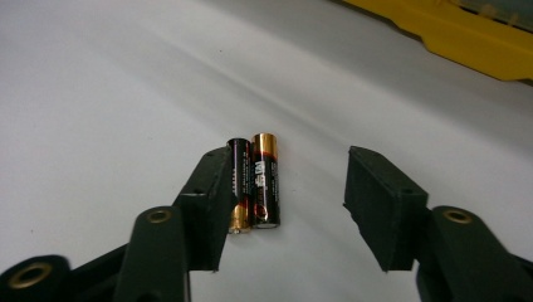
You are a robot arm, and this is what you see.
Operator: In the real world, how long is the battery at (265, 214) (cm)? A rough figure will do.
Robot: 5
